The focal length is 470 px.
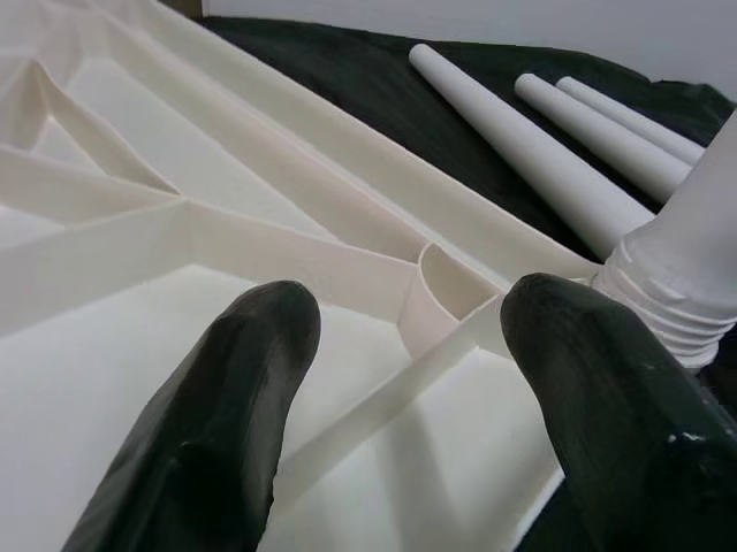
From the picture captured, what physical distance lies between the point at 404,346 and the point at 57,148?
200mm

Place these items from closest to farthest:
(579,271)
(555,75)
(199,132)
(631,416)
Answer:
(631,416) → (579,271) → (199,132) → (555,75)

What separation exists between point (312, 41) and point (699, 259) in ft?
1.421

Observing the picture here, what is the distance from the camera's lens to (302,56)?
469 millimetres

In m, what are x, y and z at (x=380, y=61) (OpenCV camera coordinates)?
(0.009, -0.223, 0.500)

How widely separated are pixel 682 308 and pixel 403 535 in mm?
123

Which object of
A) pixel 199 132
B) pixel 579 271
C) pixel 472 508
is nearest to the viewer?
pixel 472 508

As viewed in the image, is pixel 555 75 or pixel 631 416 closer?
pixel 631 416

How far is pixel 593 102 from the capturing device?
1.777ft

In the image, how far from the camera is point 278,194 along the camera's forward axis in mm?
239

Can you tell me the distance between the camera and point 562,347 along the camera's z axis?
0.076 meters

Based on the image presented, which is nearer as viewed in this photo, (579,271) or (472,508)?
(472,508)

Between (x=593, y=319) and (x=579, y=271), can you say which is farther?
(x=579, y=271)

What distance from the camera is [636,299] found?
176 millimetres

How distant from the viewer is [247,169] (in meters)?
0.251

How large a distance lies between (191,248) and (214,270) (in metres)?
0.012

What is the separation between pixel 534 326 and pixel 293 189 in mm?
174

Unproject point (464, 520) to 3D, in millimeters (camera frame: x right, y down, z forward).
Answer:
(27, 73, 138)

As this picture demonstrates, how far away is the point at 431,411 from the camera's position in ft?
0.545

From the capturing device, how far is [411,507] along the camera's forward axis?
0.139 meters

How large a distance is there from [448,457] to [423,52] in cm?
45.6

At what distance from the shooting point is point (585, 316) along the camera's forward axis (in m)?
0.073

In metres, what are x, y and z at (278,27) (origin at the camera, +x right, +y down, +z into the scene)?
(-0.093, -0.243, 0.467)
